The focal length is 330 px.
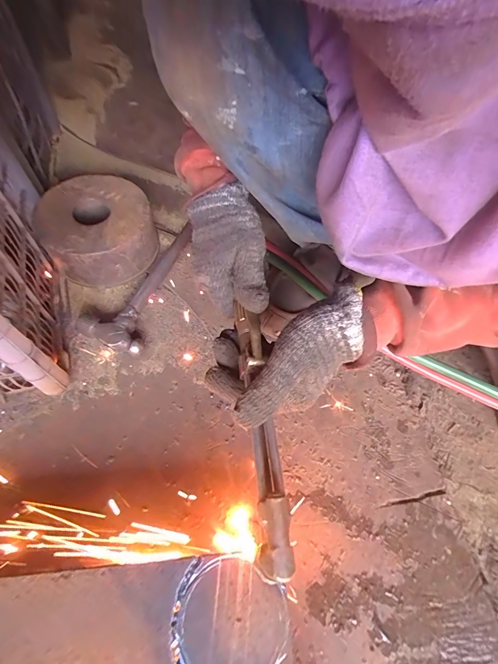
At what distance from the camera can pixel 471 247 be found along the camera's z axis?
0.196 meters

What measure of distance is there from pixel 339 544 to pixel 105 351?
378 millimetres

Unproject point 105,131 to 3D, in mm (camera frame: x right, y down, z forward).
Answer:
(-292, -409, 681)

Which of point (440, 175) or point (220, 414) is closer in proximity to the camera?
point (440, 175)

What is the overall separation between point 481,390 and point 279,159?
0.375 metres

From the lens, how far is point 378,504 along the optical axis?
0.387 metres

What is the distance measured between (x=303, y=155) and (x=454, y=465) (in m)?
0.428

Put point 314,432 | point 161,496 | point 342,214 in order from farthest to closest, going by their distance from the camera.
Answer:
point 314,432
point 161,496
point 342,214

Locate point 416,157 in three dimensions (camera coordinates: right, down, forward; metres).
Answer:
(0.092, -0.096, 0.183)

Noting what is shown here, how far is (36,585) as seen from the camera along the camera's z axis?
0.929ft

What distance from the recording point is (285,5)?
0.553 ft

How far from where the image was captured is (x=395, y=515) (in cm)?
38.2

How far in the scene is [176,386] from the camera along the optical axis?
458 millimetres

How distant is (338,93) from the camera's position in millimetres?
184

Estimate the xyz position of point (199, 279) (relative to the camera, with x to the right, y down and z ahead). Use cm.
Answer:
(-5.2, -5.5, 34.8)

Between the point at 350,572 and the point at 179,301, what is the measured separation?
1.340 ft

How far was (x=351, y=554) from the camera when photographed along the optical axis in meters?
0.362

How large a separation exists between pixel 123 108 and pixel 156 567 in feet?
2.716

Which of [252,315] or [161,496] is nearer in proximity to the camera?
[252,315]

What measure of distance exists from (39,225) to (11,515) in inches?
14.52

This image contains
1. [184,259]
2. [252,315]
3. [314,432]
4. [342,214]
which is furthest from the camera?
[184,259]

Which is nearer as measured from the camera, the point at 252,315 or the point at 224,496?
the point at 252,315

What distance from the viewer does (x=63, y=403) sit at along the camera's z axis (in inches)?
17.06
